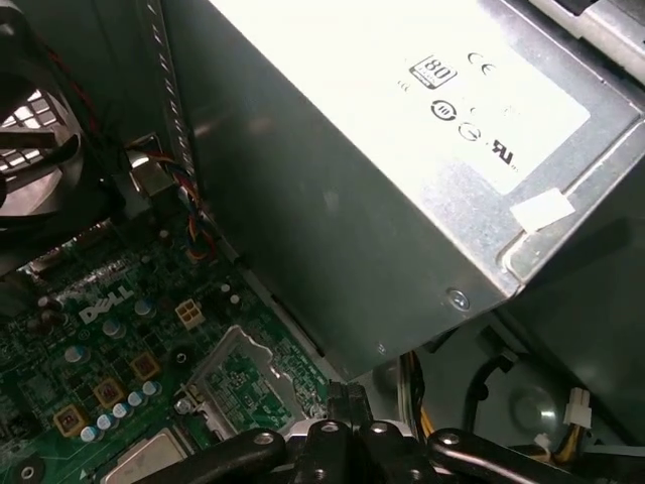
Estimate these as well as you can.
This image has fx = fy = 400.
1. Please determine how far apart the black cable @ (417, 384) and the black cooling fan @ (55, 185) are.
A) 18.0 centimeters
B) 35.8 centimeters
A
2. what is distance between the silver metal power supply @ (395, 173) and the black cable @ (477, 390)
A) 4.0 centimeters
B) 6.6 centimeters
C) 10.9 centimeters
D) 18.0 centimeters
D
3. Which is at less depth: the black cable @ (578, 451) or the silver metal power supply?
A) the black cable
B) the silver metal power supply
B
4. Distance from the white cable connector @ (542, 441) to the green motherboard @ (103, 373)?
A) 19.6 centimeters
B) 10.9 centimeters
A
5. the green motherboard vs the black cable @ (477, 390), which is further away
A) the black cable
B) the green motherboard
A
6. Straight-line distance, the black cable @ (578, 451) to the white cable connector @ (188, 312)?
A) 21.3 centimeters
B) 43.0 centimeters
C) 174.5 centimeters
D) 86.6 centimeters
A
